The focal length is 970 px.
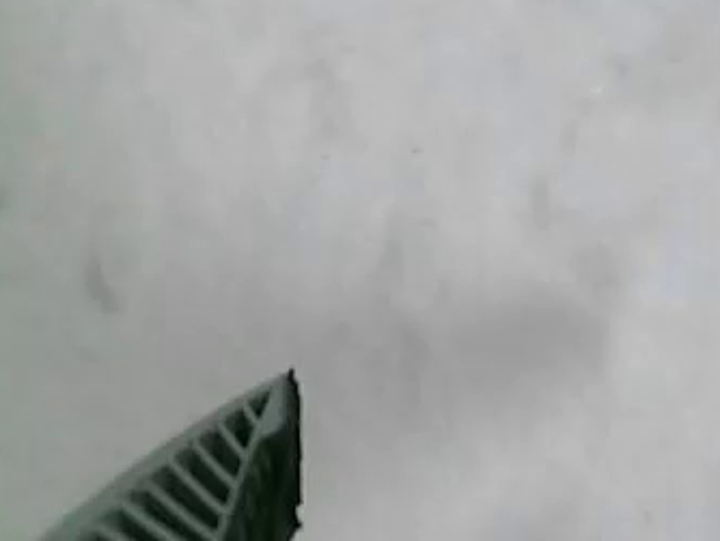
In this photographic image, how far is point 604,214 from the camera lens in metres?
0.158

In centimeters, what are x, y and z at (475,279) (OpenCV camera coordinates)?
(1.9, 0.1, 16.0)

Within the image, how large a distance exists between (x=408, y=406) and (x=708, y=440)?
1.84 inches

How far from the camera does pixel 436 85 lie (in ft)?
0.537

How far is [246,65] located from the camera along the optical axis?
170 millimetres

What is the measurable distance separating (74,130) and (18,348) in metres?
0.040

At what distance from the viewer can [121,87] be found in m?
0.173

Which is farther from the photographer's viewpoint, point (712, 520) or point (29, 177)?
point (29, 177)

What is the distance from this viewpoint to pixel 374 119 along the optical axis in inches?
6.50

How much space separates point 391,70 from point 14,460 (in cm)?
9.4

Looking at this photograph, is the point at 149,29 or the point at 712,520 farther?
the point at 149,29

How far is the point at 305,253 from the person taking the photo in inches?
6.51

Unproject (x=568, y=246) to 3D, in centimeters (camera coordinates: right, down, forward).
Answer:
(3.4, -0.4, 15.8)

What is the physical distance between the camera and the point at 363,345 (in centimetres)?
16.3

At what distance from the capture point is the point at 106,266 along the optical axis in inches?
6.75

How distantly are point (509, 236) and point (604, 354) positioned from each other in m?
0.024

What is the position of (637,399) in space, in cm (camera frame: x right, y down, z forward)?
(4.4, 2.0, 15.5)

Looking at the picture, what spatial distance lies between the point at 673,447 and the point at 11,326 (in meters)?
0.114

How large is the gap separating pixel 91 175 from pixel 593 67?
3.51 inches

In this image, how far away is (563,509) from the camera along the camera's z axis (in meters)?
0.155
